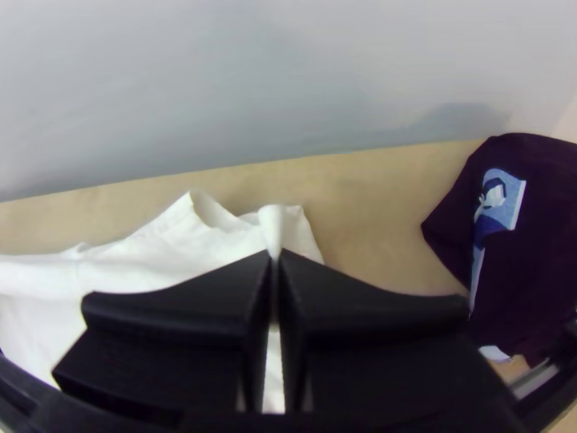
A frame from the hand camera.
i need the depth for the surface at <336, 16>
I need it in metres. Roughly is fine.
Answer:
0.20
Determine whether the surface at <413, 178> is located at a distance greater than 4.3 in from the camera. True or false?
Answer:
true
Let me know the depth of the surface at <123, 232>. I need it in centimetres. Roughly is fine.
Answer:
25
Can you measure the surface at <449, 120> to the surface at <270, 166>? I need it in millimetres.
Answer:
271
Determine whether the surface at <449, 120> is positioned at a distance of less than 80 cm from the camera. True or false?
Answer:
true
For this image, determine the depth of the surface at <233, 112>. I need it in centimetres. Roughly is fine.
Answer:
27
